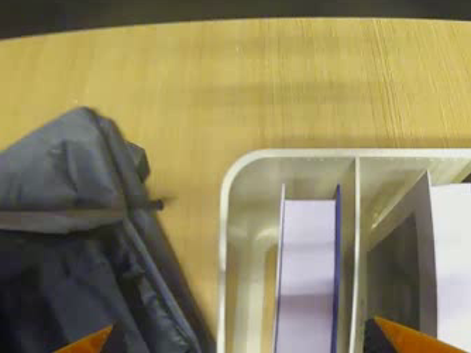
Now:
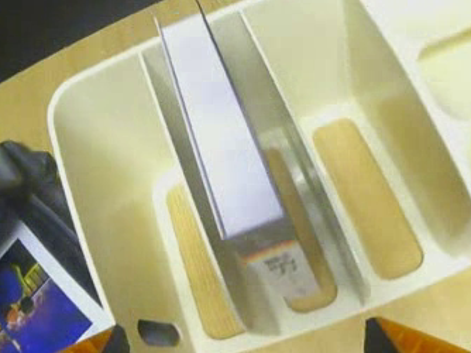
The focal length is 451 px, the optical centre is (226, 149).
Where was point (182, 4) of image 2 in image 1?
[340, 29]
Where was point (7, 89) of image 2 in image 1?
[113, 41]
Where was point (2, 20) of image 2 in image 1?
out of view
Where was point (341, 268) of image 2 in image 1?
out of view
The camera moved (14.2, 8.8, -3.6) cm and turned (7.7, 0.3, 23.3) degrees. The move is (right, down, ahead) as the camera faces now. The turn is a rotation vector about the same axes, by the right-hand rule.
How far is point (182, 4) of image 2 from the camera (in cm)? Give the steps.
Same point in image 1: (340, 29)
Lens distortion: too large to triangulate
Depth: about 59.8 cm
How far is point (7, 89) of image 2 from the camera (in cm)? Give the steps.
Same point in image 1: (113, 41)
Lens distortion: too large to triangulate
Depth: about 63.5 cm
